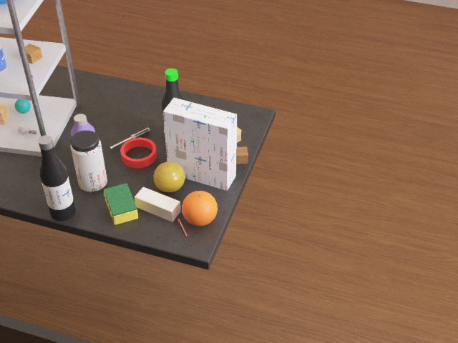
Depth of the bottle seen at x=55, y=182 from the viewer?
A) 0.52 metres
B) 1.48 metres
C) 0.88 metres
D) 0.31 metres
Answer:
B
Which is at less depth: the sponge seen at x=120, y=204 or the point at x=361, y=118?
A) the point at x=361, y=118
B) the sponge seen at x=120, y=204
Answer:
B
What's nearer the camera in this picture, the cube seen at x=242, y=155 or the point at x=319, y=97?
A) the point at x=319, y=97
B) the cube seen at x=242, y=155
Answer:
B
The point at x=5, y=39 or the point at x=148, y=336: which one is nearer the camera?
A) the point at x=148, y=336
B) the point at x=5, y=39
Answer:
B
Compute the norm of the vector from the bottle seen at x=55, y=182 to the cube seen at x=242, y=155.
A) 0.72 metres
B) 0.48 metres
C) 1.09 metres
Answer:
B
